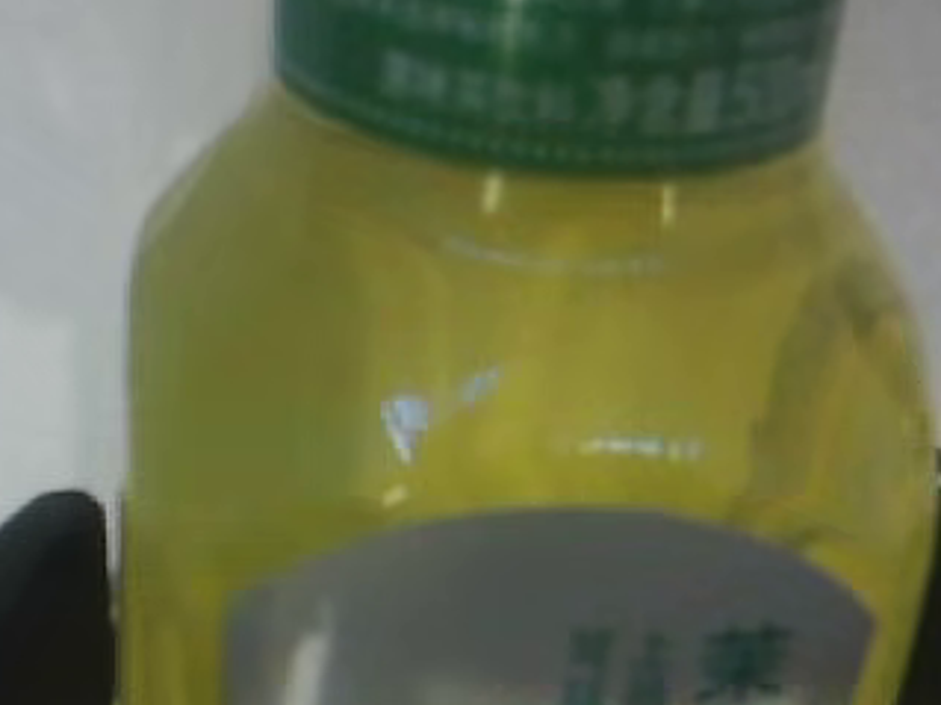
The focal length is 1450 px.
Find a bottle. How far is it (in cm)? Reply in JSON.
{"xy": [529, 523], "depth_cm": 8.7}
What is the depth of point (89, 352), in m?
0.150
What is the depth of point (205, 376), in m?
0.098
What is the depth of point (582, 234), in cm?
8.8
